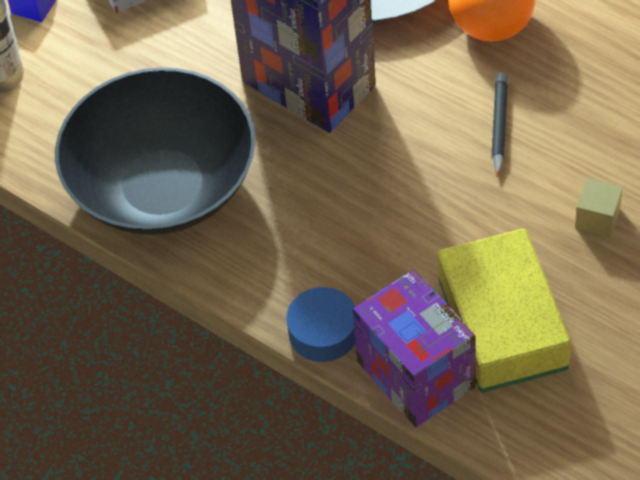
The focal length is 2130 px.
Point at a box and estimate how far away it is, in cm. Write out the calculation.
Pixel: (415, 348)
Edges: (371, 297), (459, 397)
Apparent size = sqrt((459 - 371)**2 + (397 - 297)**2) = 133 px
True size ~ 10.6 cm
Depth = focal length * true size / apparent size = 2130 * 10.6 / 133 = 169.8 cm
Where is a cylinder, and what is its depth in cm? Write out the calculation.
Pixel: (321, 324)
Edges: (320, 287), (320, 361)
Apparent size = 361 - 287 = 74 px
True size ~ 5.9 cm
Depth = focal length * true size / apparent size = 2130 * 5.9 / 74 = 169.8 cm
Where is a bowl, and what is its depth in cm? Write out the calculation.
Pixel: (155, 150)
Edges: (55, 151), (253, 151)
Apparent size = 253 - 55 = 198 px
True size ~ 16.0 cm
Depth = focal length * true size / apparent size = 2130 * 16.0 / 198 = 172.1 cm
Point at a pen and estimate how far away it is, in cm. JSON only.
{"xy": [499, 120], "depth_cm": 176.3}
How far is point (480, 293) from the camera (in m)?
1.632
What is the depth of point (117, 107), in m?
1.768
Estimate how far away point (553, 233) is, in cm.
170.9
